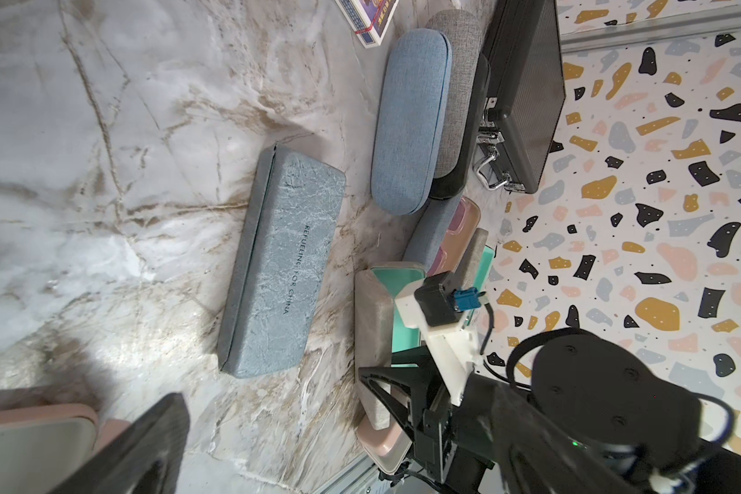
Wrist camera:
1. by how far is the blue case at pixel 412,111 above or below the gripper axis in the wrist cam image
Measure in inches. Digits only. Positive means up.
2.2
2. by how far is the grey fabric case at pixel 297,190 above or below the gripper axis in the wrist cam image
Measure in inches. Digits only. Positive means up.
0.6
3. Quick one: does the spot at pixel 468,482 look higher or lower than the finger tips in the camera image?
lower
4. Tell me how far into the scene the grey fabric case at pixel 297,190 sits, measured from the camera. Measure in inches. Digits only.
8.5
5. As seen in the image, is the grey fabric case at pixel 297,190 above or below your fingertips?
above
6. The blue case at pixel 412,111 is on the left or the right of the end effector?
right
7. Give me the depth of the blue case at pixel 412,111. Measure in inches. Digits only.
11.2
